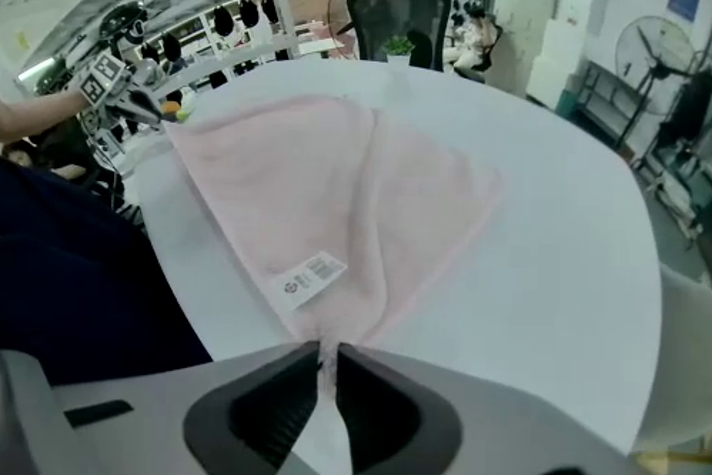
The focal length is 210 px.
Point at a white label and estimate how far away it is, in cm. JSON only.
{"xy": [298, 284], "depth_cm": 18.7}
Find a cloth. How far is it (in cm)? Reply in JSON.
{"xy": [298, 177], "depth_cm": 25.4}
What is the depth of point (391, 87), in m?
0.38
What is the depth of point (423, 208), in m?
0.21
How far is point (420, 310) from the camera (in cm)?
16.2
